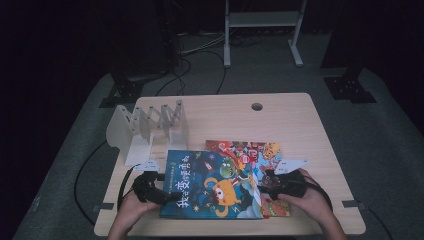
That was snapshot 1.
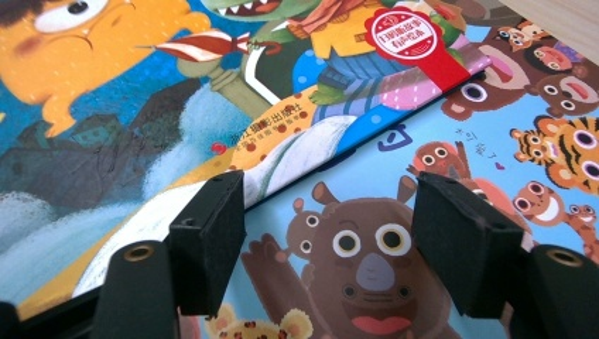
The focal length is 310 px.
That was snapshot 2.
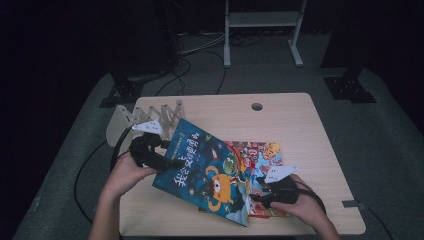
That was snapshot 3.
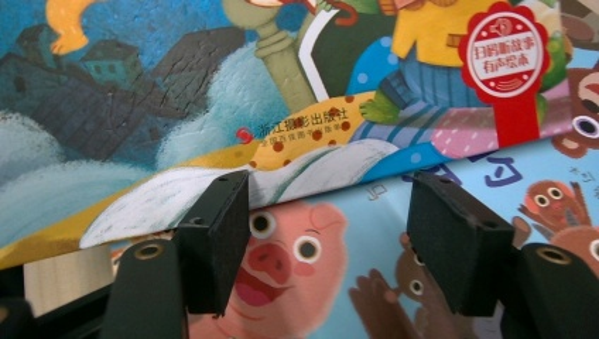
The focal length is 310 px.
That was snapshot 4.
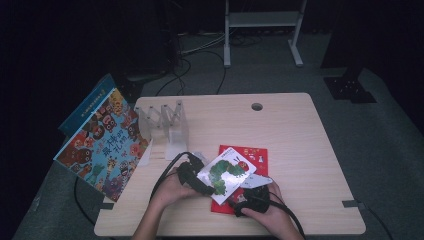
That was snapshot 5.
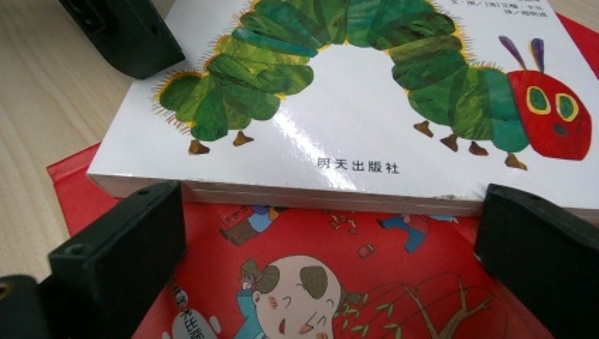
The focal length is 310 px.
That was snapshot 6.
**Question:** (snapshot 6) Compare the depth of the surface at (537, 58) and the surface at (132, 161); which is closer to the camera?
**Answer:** surface at (132, 161)

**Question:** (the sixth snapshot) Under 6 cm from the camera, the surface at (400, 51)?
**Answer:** No

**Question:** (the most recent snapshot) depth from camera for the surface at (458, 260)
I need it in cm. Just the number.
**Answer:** 9.3

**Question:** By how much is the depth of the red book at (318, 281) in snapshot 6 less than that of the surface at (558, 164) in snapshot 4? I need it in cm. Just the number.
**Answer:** 2.9

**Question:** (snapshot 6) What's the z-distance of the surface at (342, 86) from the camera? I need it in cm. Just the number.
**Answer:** 10.0

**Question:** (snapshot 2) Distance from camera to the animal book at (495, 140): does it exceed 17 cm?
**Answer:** No

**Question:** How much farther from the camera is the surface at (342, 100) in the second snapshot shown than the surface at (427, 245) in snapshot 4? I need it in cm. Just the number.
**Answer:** 3.7

